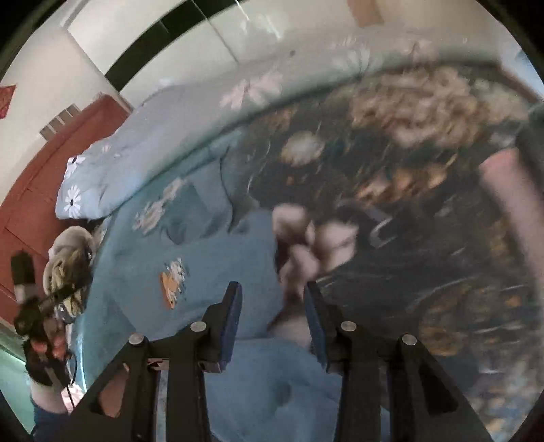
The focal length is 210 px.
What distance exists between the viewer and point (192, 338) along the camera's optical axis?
6.9cm

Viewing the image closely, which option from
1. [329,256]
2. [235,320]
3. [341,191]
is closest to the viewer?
[235,320]

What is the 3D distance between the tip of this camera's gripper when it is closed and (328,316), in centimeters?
5.1

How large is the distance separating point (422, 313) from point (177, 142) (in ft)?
2.030

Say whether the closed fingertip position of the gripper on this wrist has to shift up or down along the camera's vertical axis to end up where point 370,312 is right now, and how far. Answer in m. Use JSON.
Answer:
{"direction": "down", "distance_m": 0.023}

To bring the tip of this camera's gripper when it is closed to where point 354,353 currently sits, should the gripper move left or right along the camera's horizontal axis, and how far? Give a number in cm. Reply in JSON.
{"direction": "right", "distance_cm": 2.8}

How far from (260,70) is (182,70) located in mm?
1175

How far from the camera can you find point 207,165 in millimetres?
411

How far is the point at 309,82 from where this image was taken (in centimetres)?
37.1

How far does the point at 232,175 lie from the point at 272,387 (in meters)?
0.307

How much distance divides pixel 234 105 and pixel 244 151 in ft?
0.559

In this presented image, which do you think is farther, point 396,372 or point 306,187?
point 306,187

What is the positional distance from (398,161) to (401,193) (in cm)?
4.8

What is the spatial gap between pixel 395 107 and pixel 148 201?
61.1 cm

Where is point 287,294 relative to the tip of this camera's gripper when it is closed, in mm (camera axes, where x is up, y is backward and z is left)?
(-17, -49, -13)

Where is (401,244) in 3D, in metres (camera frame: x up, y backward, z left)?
(-0.009, -0.149, -0.109)

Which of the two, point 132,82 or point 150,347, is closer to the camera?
point 150,347

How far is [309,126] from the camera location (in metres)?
0.310

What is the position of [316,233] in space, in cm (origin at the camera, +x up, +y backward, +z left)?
(0.1, -19.7, -4.4)

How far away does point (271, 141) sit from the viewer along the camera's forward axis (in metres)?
0.337

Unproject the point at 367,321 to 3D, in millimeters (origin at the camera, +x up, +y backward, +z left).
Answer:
(-65, -134, -71)

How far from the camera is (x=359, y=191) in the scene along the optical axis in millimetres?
198

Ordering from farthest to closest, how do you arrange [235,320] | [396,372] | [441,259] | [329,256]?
[329,256] > [441,259] > [235,320] > [396,372]

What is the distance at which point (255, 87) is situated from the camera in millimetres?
413

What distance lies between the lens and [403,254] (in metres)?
0.145

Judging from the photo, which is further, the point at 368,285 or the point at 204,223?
the point at 204,223

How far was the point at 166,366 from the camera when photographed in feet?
0.202
